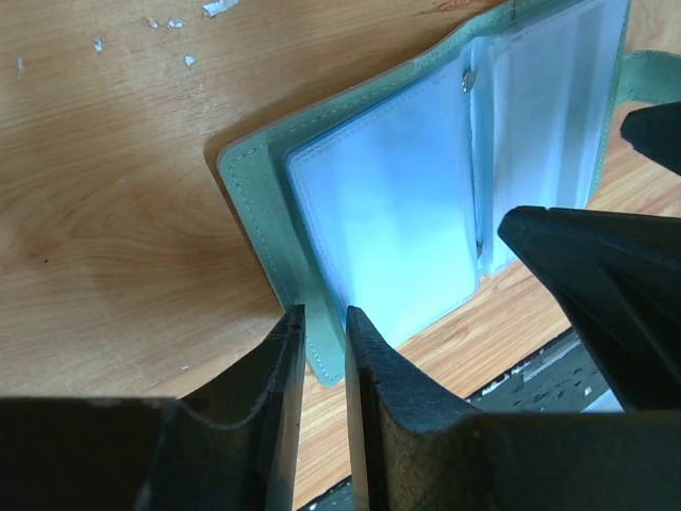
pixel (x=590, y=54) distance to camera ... 16 centimeters.
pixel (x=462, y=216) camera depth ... 16 centimeters.
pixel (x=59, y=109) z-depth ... 9 centimeters.
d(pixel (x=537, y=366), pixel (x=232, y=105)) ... 25 centimeters.
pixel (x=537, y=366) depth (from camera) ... 29 centimeters.
